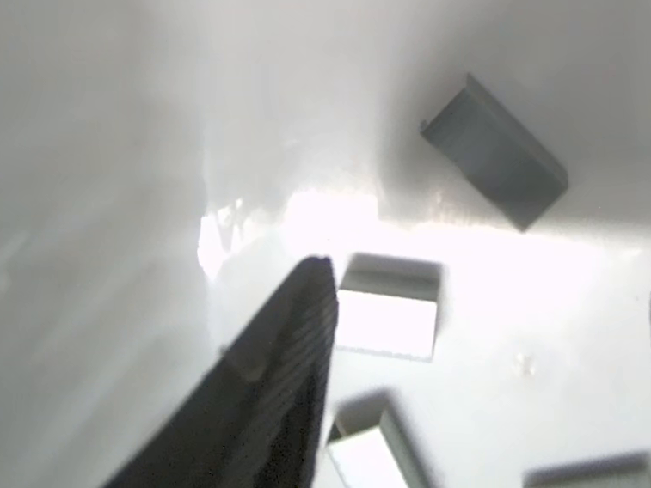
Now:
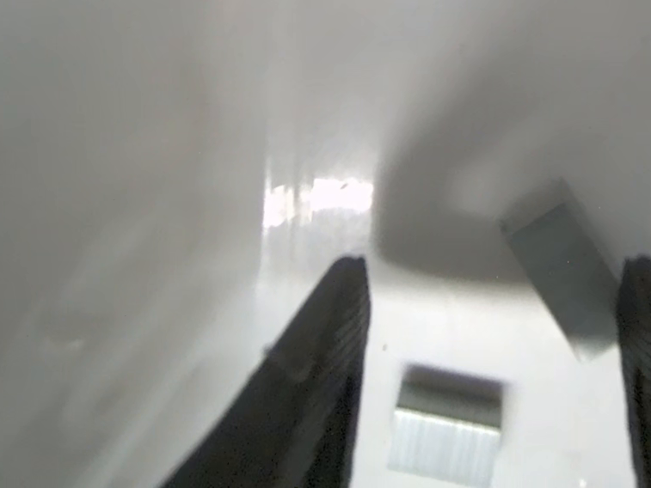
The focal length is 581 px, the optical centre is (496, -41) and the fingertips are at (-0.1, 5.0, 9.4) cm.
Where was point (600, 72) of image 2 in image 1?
out of view
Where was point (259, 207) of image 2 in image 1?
[203, 113]
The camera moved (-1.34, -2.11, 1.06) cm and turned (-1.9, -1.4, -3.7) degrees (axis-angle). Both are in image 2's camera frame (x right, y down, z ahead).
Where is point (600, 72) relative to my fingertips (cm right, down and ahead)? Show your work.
Match in image 1: out of view, so can't triangulate
Estimated depth ≈ 9.6 cm
Right of the camera ≈ 1.7 cm
Down from the camera ≈ 1.7 cm
Offset = (right, down, depth) - fingertips = (1.7, 1.7, 9.6) - (-0.1, 5.0, 9.4) = (1.8, -3.3, 0.2) cm
Between the fingers? no
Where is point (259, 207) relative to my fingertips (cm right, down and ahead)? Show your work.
Match in image 1: (203, 113)
Lens distortion: small
Corrected for the turn = (203, 113) rotated by (1.9, 1.4, 3.7) degrees = (214, 73)
Shift in y = 73 - 207 = -134 px
Pixels from centre = 73 - (-41) = 114 px
Depth = (focal length × move down - pixels from centre × move ahead) / shift = (581 × (-2.11) - 114 × 1.06) / (-134) = (-1225.91 - 120.84) / (-134) = -1346.75 / (-134) = 10.1 cm
Right of the camera ≈ -4.1 cm
Down from the camera ≈ 4.0 cm
Offset = (right, down, depth) - fingertips = (-4.1, 4.0, 10.1) - (-0.1, 5.0, 9.4) = (-4.0, -1.0, 0.7) cm
Between the fingers? maybe
